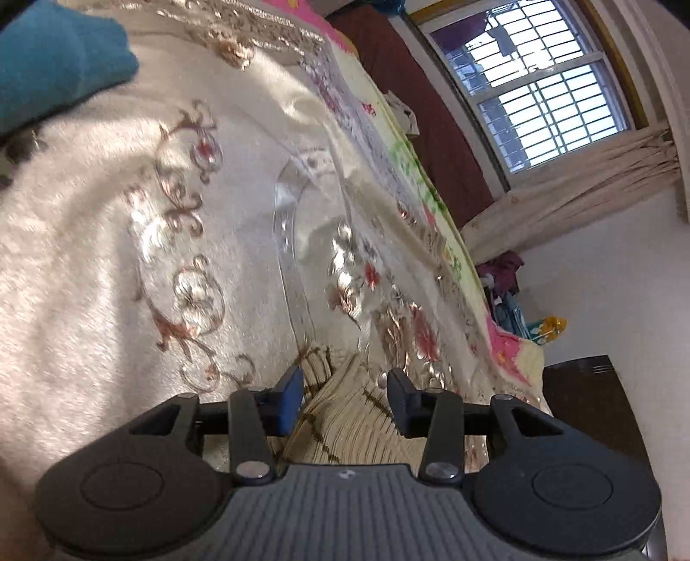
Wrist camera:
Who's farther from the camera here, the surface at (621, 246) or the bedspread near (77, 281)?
surface at (621, 246)
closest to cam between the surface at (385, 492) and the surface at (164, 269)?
surface at (385, 492)
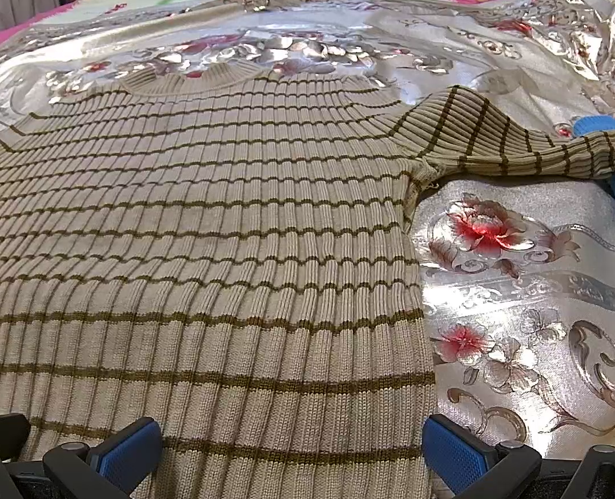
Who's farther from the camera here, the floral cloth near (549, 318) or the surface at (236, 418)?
floral cloth near (549, 318)
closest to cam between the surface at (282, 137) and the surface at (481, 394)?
surface at (481, 394)
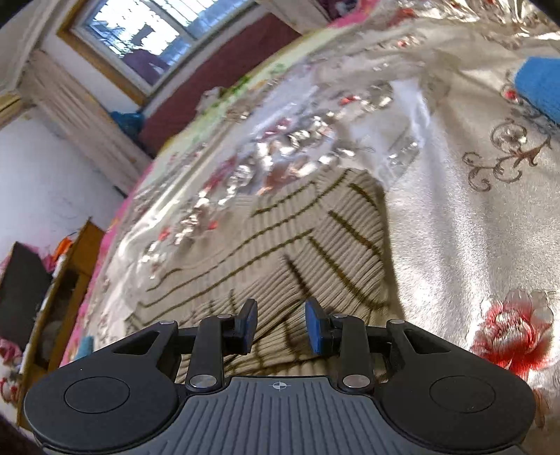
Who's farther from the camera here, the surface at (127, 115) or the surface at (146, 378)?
surface at (127, 115)
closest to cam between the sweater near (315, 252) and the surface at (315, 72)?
sweater near (315, 252)
